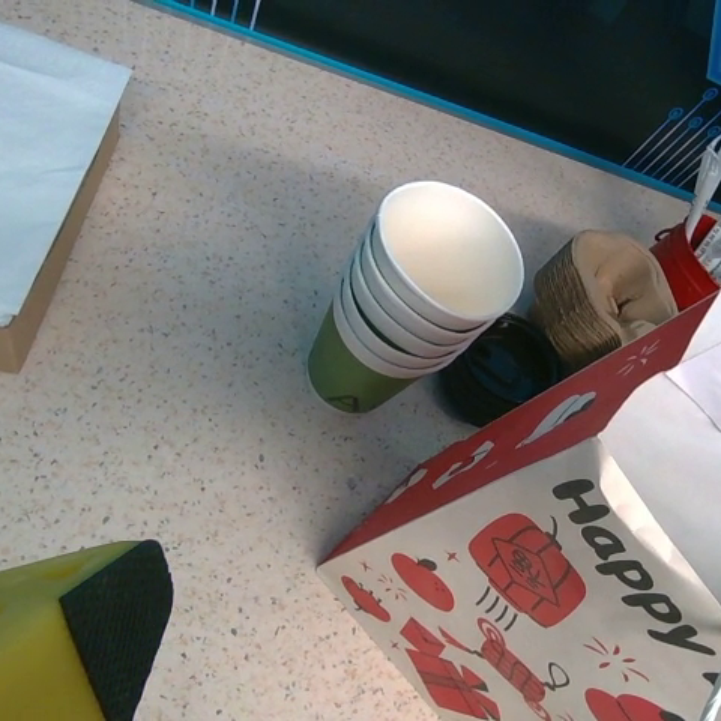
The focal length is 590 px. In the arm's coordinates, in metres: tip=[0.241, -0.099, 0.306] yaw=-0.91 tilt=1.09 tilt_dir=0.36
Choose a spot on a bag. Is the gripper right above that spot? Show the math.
Bag: at (539, 577)
Where the gripper would land: (185, 661)
Error right in the image ≈ 0.091 m
Error up in the image ≈ 0.023 m
Image right, in the arm's axes = (cos(yaw), sin(yaw)) = (cos(-0.91), sin(-0.91)) = (0.614, -0.790)
Image up, in the arm's axes = (-sin(yaw), cos(yaw)) = (0.790, 0.614)
Move = error right × image right + error up × image up = 0.091 × (0.614, -0.790) + 0.023 × (0.790, 0.614) = (0.074, -0.058) m
Target = tip + move = (0.241, -0.099) + (0.074, -0.058) = (0.315, -0.157) m
Length of the move = √(0.074² + (-0.058)²) = 0.094 m
Lined up (within 0.02 m)? 0.094 ≥ 0.02, so no
